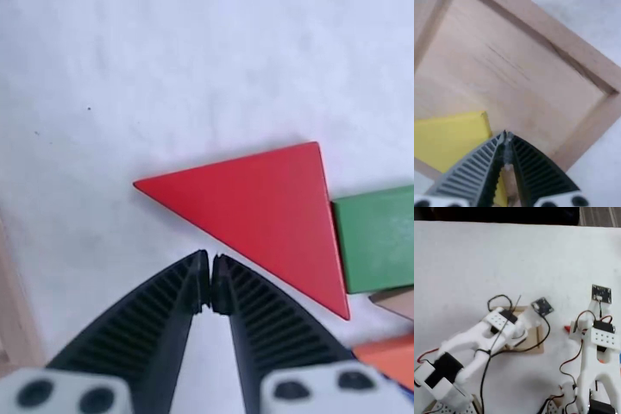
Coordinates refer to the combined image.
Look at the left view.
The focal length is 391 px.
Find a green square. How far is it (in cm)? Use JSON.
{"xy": [388, 237], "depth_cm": 15.0}
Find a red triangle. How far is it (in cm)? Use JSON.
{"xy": [261, 216], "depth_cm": 15.2}
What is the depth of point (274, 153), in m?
0.149
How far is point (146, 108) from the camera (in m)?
0.154
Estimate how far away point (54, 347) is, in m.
0.172
